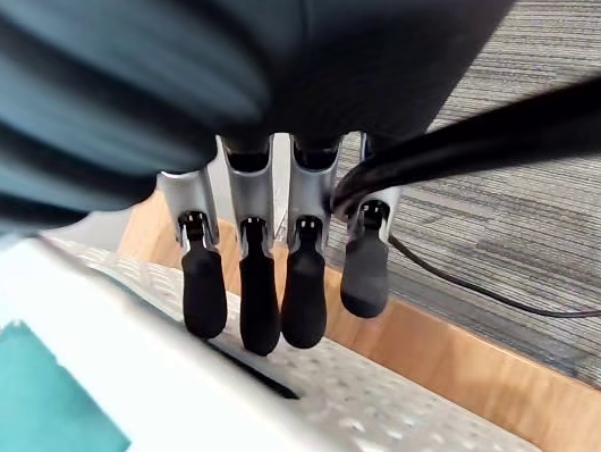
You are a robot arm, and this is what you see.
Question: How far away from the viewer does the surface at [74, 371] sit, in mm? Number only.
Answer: 59

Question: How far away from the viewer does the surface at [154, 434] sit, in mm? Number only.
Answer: 51

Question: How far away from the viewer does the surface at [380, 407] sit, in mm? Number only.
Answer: 93

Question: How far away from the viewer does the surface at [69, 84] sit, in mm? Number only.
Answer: 40

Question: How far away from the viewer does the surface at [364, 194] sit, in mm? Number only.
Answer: 75

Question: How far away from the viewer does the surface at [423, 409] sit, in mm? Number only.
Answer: 112

